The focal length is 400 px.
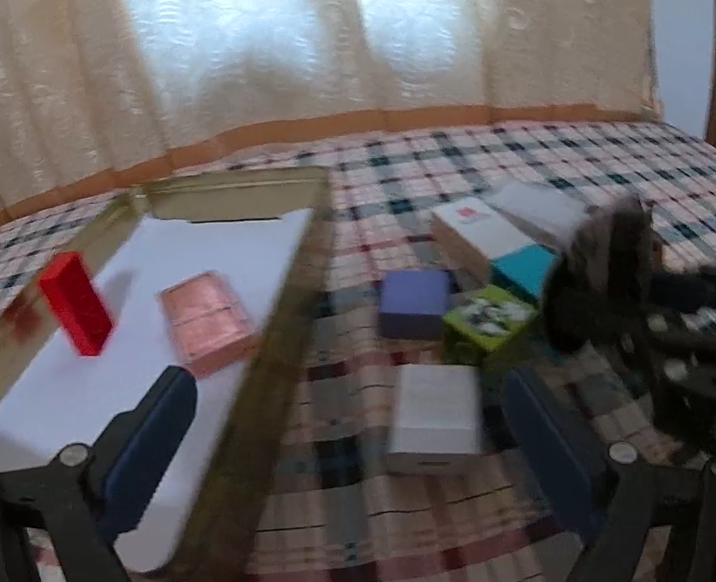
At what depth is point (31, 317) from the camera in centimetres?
21.3

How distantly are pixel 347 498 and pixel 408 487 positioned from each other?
0.03m

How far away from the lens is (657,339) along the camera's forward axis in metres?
0.10

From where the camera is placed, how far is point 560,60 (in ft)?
1.44

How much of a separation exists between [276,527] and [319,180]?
241 mm

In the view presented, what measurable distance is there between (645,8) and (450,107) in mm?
387

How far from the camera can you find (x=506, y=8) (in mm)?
390

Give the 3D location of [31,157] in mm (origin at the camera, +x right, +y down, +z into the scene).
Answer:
(-459, -176, 399)

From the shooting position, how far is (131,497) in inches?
2.68

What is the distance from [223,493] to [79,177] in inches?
20.39

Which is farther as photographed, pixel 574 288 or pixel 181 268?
pixel 181 268

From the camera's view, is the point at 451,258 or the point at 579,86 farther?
the point at 579,86

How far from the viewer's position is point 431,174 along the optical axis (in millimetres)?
384

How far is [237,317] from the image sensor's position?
8.54 inches

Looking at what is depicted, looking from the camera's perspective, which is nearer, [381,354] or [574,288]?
[574,288]

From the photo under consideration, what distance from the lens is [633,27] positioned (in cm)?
39.7

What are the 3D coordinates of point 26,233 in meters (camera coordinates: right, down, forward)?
(-0.450, -0.068, 0.402)

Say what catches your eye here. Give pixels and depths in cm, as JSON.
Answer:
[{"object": "pink box", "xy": [209, 323], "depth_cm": 21.3}, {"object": "green box", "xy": [488, 323], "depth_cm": 18.3}, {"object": "white box", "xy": [435, 418], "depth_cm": 15.8}, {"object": "purple box", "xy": [416, 303], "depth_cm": 21.5}, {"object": "red block", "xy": [75, 303], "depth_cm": 20.0}]
